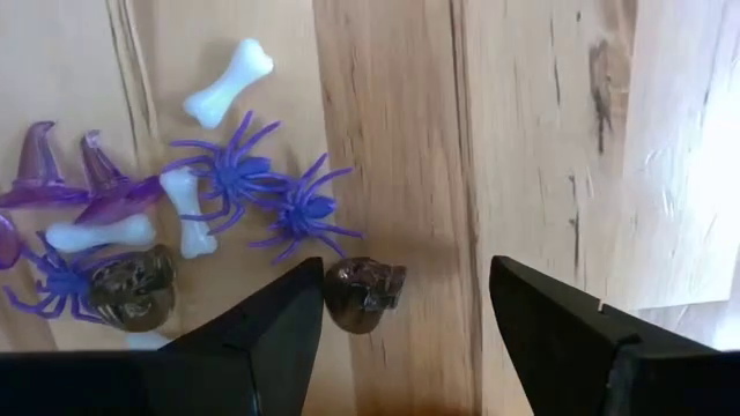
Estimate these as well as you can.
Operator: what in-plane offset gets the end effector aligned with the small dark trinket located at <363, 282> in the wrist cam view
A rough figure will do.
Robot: left: 14 mm; down: 0 mm
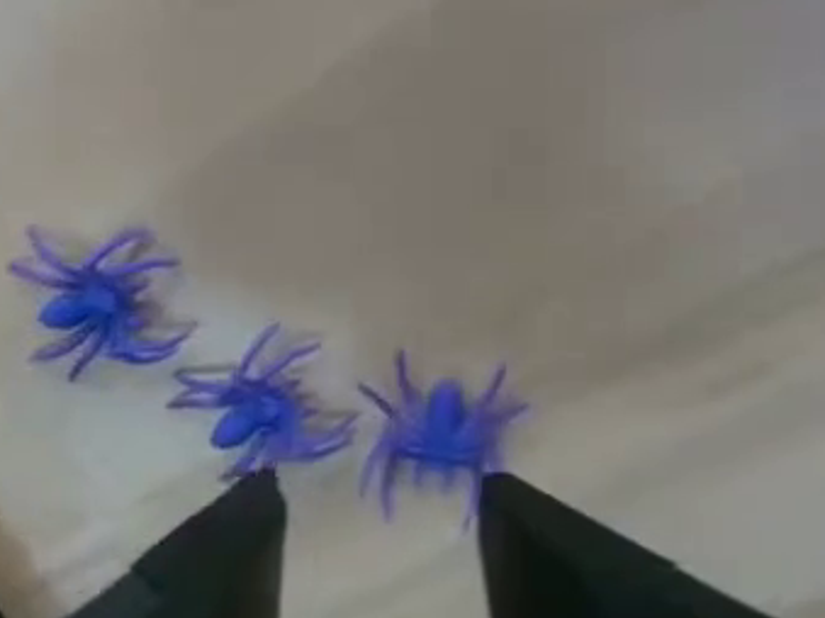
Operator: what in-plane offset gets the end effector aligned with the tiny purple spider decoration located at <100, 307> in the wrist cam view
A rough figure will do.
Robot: left: 50 mm; up: 18 mm
